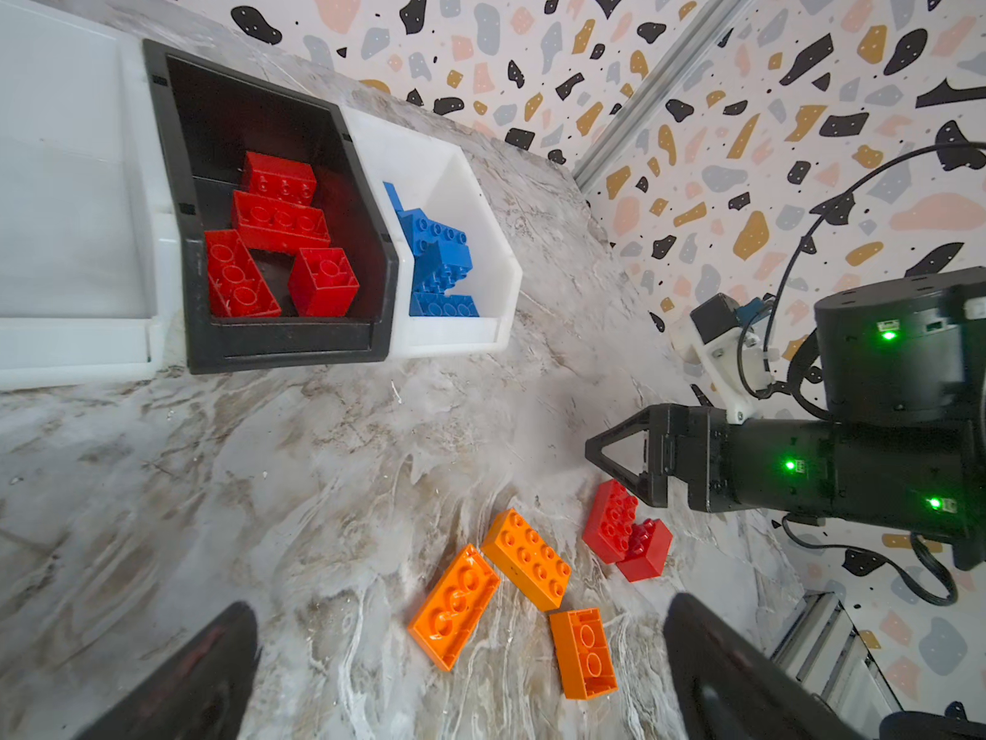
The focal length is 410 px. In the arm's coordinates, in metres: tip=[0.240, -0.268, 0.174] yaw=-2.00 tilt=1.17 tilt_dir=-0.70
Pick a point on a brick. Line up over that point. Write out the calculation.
Brick: pixel (514, 548)
Spot straight below the gripper: (281, 676)
Error right in the image ≈ 0.136 m
Error up in the image ≈ 0.072 m
Image right, in the arm's axes = (cos(yaw), sin(yaw)) = (cos(-2.00), sin(-2.00)) = (-0.416, -0.909)
Image up, in the arm's axes = (-sin(yaw), cos(yaw)) = (0.909, -0.416)
Move = error right × image right + error up × image up = 0.136 × (-0.416, -0.909) + 0.072 × (0.909, -0.416) = (0.009, -0.154) m
New position = tip + move = (0.240, -0.268) + (0.009, -0.154) = (0.249, -0.422) m
Distance to move = √(0.009² + (-0.154)²) = 0.154 m
Lined up already (within 0.02 m)? 0.154 ≥ 0.02, so no
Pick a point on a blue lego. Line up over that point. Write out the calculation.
Blue lego: pixel (427, 304)
Spot straight below the gripper: (281, 676)
Error right in the image ≈ 0.054 m
Error up in the image ≈ 0.246 m
Image right, in the arm's axes = (cos(yaw), sin(yaw)) = (cos(-2.00), sin(-2.00)) = (-0.416, -0.909)
Image up, in the arm's axes = (-sin(yaw), cos(yaw)) = (0.909, -0.416)
Move = error right × image right + error up × image up = 0.054 × (-0.416, -0.909) + 0.246 × (0.909, -0.416) = (0.201, -0.151) m
New position = tip + move = (0.240, -0.268) + (0.201, -0.151) = (0.441, -0.419) m
Distance to move = √(0.201² + (-0.151)²) = 0.251 m
Lined up already (within 0.02 m)? 0.251 ≥ 0.02, so no
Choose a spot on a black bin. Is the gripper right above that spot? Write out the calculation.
Black bin: pixel (222, 114)
Spot straight below the gripper: (281, 676)
Error right in the image ≈ -0.122 m
Error up in the image ≈ 0.291 m
Image right, in the arm's axes = (cos(yaw), sin(yaw)) = (cos(-2.00), sin(-2.00)) = (-0.416, -0.909)
Image up, in the arm's axes = (-sin(yaw), cos(yaw)) = (0.909, -0.416)
Move = error right × image right + error up × image up = -0.122 × (-0.416, -0.909) + 0.291 × (0.909, -0.416) = (0.315, -0.010) m
New position = tip + move = (0.240, -0.268) + (0.315, -0.010) = (0.555, -0.278) m
Distance to move = √(0.315² + (-0.010)²) = 0.315 m
Lined up (within 0.02 m)? 0.315 ≥ 0.02, so no
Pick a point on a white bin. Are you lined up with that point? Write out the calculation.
White bin: pixel (407, 158)
Spot straight below the gripper: (281, 676)
Error right in the image ≈ 0.007 m
Error up in the image ≈ 0.360 m
Image right, in the arm's axes = (cos(yaw), sin(yaw)) = (cos(-2.00), sin(-2.00)) = (-0.416, -0.909)
Image up, in the arm's axes = (-sin(yaw), cos(yaw)) = (0.909, -0.416)
Move = error right × image right + error up × image up = 0.007 × (-0.416, -0.909) + 0.360 × (0.909, -0.416) = (0.324, -0.156) m
New position = tip + move = (0.240, -0.268) + (0.324, -0.156) = (0.564, -0.424) m
Distance to move = √(0.324² + (-0.156)²) = 0.360 m
Lined up (within 0.02 m)? 0.360 ≥ 0.02, so no
